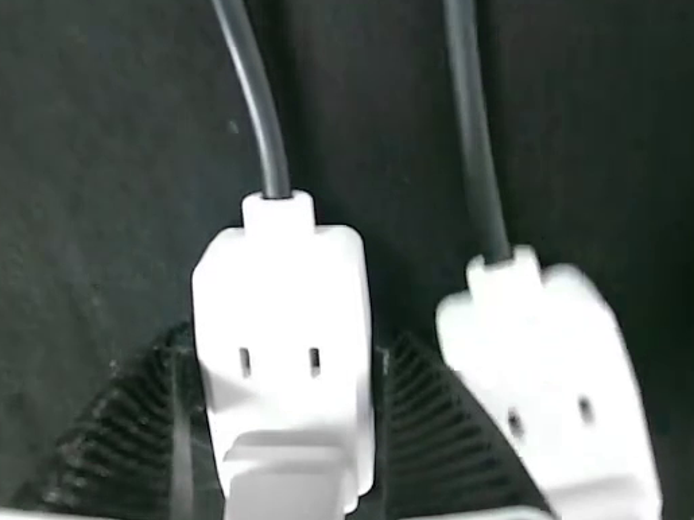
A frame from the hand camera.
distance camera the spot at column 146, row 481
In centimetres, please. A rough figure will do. The camera is 9 centimetres from the spot at column 146, row 481.
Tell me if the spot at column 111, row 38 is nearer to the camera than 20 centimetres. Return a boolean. True
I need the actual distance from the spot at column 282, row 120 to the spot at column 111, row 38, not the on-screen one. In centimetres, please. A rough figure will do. Somewhere around 3 centimetres.
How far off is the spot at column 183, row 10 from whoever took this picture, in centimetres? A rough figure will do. 9 centimetres from the camera.
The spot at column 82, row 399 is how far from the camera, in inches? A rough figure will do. I'd estimate 5 inches.
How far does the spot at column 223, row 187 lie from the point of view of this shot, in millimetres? The depth is 102 millimetres.
